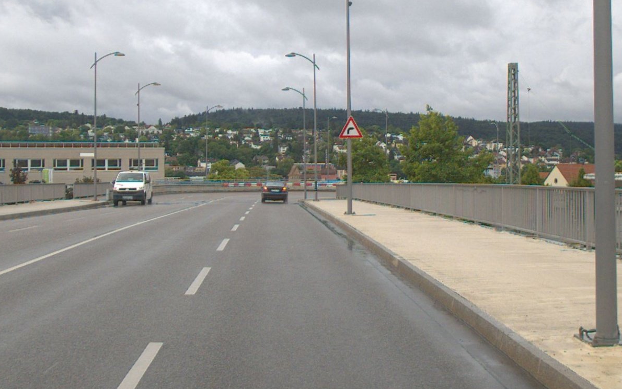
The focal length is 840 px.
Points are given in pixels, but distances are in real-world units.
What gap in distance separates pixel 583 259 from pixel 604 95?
6.20m

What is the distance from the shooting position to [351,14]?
95.3ft

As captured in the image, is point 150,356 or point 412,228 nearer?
point 150,356

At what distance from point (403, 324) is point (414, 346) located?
1.02 meters

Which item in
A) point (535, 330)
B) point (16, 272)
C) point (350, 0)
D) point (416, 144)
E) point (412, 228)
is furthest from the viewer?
point (416, 144)

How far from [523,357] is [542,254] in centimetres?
658

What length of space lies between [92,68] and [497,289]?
147 ft

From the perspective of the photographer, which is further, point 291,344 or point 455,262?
point 455,262

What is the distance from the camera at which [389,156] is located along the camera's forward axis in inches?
2497

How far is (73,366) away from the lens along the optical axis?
21.0 ft

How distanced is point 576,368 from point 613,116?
77.3 inches

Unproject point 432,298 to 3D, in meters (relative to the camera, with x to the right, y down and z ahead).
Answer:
(1.45, 1.18, 10.15)

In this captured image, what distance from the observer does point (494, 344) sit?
25.2 ft

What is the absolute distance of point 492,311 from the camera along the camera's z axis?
8138 millimetres

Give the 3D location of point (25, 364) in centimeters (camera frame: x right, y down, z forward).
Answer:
(-221, 125, 654)

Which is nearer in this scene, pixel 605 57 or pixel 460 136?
pixel 605 57

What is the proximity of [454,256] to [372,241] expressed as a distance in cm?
427

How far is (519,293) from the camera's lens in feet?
30.5

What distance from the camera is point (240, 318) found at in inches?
336

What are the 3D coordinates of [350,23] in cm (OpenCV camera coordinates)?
(137, -563, 2901)

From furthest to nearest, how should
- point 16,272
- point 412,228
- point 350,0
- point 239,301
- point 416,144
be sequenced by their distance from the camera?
point 416,144 → point 350,0 → point 412,228 → point 16,272 → point 239,301

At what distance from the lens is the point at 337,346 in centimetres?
728

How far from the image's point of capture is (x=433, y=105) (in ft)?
182
